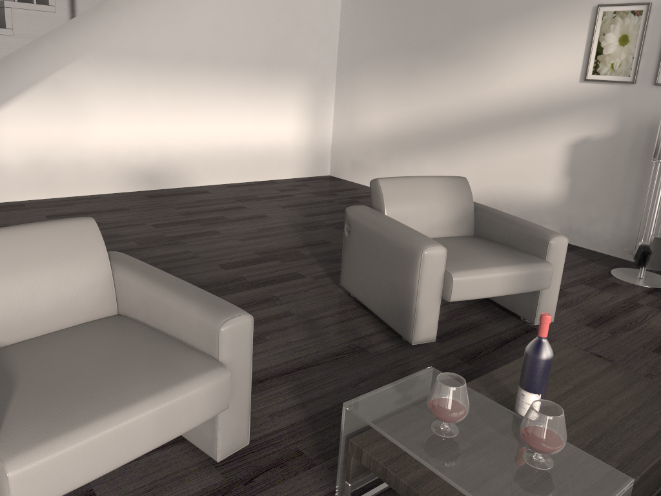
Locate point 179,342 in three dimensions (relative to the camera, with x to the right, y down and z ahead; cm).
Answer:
(-50, 38, 188)

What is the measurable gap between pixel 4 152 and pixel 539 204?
4.64 metres

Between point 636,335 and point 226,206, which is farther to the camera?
point 226,206

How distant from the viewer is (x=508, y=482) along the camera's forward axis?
1.41m

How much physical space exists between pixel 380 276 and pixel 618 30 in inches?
116

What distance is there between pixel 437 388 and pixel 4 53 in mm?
3728

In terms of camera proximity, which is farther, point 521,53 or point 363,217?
point 521,53

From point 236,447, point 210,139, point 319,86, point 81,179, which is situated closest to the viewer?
point 236,447

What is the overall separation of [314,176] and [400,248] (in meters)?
4.38

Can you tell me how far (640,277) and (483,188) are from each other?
174 centimetres

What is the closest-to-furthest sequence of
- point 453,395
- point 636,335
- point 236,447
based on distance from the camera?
point 453,395 → point 236,447 → point 636,335

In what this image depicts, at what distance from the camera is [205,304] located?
6.08 feet

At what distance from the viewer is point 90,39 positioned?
507 centimetres

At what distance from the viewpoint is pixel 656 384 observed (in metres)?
2.14

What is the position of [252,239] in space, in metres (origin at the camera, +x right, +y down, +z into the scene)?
(-0.60, 0.11, 4.39)

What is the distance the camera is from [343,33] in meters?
6.75

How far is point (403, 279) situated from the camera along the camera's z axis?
281cm

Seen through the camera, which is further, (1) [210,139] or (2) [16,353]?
(1) [210,139]

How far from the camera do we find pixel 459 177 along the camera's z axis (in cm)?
356

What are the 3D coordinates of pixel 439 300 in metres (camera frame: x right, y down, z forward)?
(0.53, 0.36, 2.78)

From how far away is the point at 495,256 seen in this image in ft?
9.82

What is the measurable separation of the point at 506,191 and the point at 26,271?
4341mm

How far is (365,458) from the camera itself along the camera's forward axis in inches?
65.0
